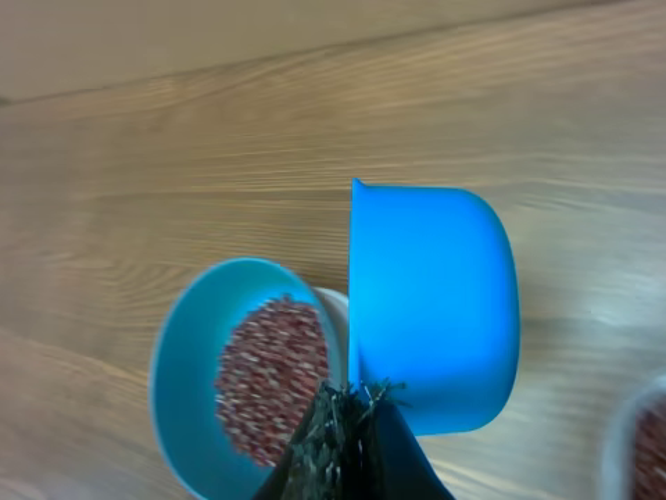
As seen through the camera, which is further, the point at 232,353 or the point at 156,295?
the point at 156,295

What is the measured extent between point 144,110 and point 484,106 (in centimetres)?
45.8

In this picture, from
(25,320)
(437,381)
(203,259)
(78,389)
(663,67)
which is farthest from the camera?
(25,320)

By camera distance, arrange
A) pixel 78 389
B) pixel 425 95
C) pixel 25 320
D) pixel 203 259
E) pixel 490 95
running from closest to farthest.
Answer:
pixel 490 95
pixel 425 95
pixel 203 259
pixel 78 389
pixel 25 320

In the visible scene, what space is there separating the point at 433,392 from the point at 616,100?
1.029ft

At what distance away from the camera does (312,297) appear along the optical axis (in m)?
0.292

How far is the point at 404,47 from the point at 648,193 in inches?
9.92

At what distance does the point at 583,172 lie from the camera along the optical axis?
0.319 metres

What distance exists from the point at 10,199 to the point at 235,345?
59.1cm

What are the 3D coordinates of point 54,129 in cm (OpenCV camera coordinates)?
(-43.3, -18.8, 73.1)

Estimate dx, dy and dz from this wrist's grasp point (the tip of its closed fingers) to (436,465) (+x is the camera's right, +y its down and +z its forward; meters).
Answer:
(0.071, 0.126, 0.235)

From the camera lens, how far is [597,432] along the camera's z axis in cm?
28.2

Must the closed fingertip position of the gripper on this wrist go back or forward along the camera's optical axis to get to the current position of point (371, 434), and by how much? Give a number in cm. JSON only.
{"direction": "back", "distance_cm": 2.2}

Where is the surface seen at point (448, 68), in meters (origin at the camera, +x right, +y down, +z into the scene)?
(0.105, -0.163, 0.396)

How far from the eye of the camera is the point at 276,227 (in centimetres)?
45.8

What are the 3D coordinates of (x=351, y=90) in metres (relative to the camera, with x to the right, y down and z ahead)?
(0.020, -0.158, 0.447)

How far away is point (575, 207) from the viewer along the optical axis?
31.8 centimetres

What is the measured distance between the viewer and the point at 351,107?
44.3cm

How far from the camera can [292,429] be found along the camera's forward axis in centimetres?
33.6

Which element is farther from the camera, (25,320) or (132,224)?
(25,320)

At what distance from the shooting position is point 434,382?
0.112 metres

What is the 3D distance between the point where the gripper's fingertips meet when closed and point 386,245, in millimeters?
45

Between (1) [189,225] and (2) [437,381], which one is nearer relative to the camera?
(2) [437,381]

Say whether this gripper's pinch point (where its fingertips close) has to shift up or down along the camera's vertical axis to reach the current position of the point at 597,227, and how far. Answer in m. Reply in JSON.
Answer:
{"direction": "up", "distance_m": 0.051}

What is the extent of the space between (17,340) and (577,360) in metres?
0.704

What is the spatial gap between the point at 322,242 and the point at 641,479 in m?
0.296

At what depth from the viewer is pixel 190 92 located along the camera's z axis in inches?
22.70
